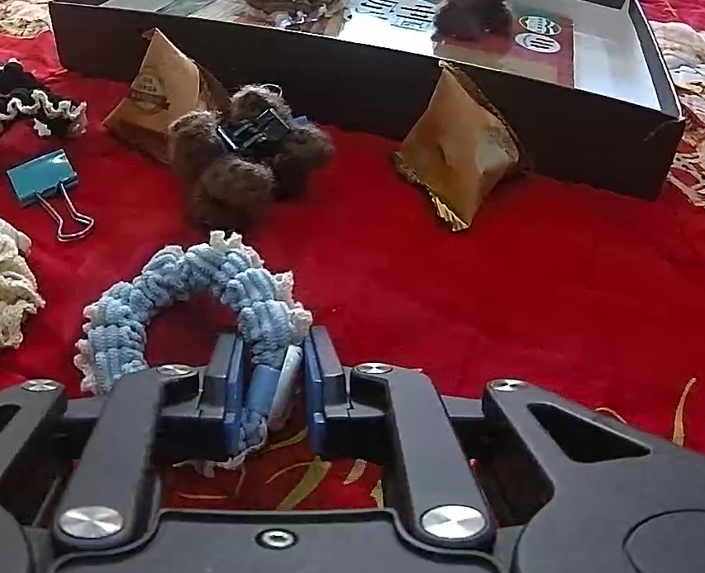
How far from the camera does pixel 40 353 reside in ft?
0.537

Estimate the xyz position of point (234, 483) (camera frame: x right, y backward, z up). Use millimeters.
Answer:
(-28, -144, -49)

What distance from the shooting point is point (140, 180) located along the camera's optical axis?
230 mm

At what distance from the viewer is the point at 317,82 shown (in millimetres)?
261

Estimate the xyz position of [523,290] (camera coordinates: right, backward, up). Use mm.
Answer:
(57, -202, -2)

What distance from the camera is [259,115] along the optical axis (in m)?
0.214

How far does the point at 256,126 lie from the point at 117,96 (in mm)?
115

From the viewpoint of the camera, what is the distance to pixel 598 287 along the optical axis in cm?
20.6

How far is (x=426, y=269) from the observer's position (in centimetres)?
20.6

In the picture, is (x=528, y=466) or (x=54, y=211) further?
(x=54, y=211)

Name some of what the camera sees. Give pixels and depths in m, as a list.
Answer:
- white frill [196,309]: 0.165 m

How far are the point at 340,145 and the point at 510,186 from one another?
75 millimetres

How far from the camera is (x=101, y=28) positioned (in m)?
0.276

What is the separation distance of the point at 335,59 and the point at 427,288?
0.375 ft

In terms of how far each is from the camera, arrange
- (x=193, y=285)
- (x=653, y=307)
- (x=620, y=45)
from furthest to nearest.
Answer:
(x=620, y=45) > (x=653, y=307) > (x=193, y=285)

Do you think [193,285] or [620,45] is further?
[620,45]

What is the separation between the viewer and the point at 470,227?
224 millimetres

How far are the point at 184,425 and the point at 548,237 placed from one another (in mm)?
169
